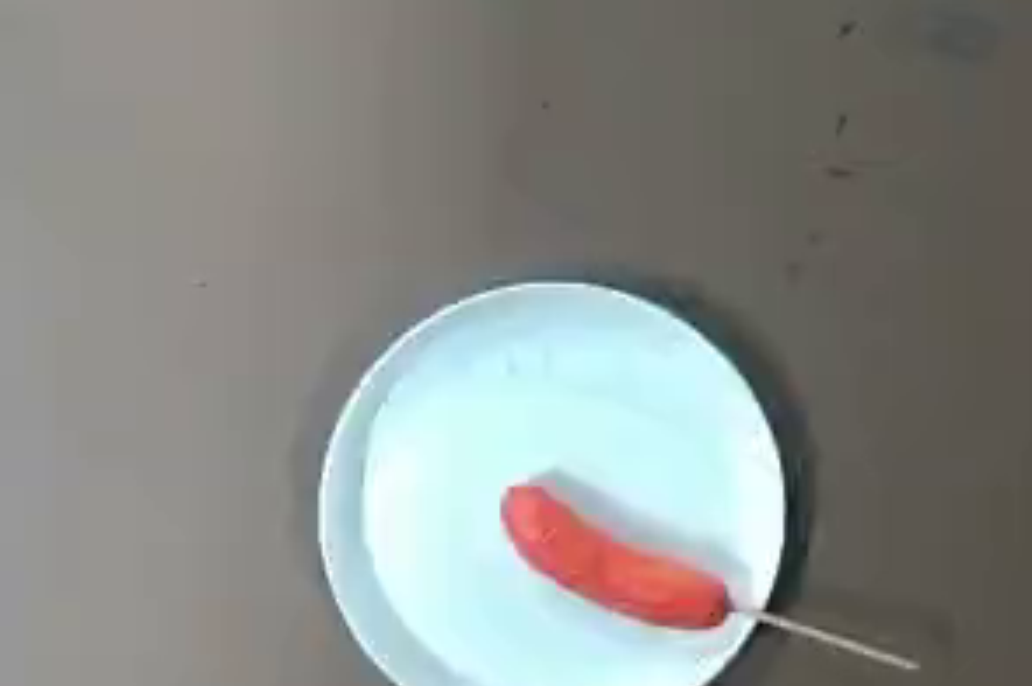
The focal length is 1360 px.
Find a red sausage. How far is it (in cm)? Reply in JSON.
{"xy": [662, 589], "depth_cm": 52.4}
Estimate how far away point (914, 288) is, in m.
0.539
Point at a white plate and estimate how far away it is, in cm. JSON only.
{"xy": [582, 386], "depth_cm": 54.3}
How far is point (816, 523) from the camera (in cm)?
55.0
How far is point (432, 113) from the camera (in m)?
0.539
